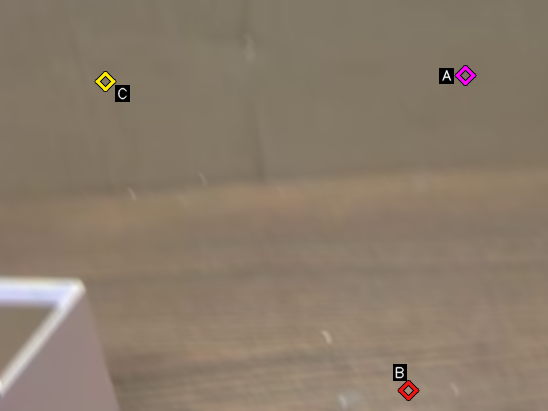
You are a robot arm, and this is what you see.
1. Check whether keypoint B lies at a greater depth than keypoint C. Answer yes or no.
no
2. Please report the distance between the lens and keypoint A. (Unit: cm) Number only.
57.7
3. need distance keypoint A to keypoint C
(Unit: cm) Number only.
31.3
